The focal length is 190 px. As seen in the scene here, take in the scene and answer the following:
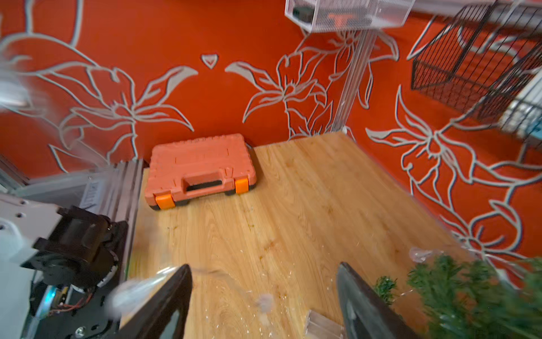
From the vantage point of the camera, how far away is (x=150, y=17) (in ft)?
1.338

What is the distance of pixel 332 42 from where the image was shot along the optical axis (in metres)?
0.583

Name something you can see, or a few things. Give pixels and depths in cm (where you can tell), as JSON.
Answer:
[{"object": "orange tool case", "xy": [202, 170], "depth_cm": 49.6}, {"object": "tree", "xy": [469, 293]}, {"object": "clear battery box", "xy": [322, 324]}]

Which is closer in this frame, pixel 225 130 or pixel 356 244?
pixel 356 244

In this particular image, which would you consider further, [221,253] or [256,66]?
[256,66]

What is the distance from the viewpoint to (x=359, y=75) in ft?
2.157

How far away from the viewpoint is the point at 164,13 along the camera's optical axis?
0.413m

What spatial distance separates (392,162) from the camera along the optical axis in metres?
0.607

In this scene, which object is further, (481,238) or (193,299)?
(481,238)

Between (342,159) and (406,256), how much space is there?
12.13 inches

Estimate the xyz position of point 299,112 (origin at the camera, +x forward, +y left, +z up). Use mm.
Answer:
(705, -126, 182)

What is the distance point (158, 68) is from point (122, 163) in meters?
0.301

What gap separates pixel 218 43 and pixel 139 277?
0.520 metres

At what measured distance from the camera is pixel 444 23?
424 millimetres

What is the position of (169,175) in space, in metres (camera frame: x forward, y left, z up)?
(0.477, 0.241, -0.025)

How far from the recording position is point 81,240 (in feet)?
0.940

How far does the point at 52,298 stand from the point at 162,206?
0.219 m

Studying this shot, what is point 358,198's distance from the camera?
0.524 meters
